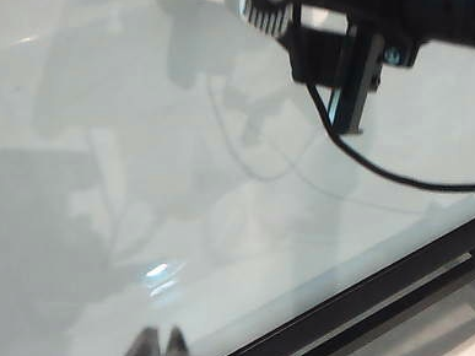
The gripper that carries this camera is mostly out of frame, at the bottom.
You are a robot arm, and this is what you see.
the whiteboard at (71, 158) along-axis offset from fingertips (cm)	24.2
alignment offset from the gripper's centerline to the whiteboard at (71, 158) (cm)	8.7 to the left, then 11.5 down
